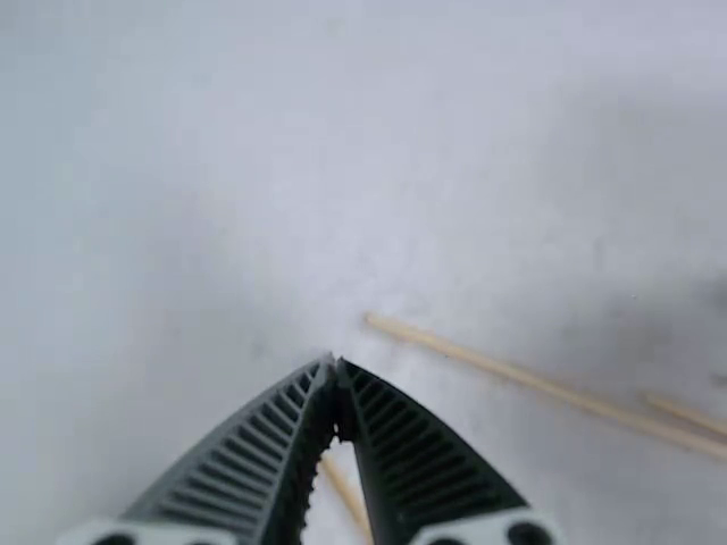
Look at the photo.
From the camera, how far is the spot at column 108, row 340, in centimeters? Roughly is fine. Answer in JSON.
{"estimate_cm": 23}
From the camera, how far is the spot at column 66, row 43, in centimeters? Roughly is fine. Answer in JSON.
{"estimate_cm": 33}
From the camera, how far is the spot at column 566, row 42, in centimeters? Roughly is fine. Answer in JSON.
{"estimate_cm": 29}
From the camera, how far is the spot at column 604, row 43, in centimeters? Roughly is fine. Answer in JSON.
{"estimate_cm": 28}
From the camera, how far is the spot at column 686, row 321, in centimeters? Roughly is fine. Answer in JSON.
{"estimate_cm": 21}
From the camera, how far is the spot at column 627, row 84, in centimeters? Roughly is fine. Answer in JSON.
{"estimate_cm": 27}
